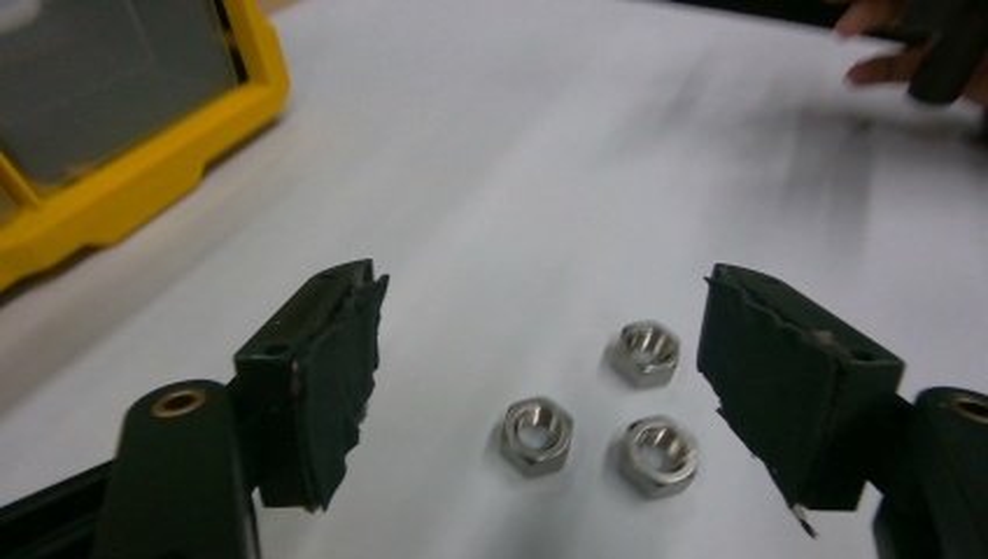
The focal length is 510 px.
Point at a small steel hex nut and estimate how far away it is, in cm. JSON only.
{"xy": [537, 429], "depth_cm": 16.7}
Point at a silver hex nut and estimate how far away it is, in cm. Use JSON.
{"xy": [644, 350], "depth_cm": 18.5}
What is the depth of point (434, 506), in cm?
15.1
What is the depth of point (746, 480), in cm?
15.9
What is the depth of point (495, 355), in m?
0.188
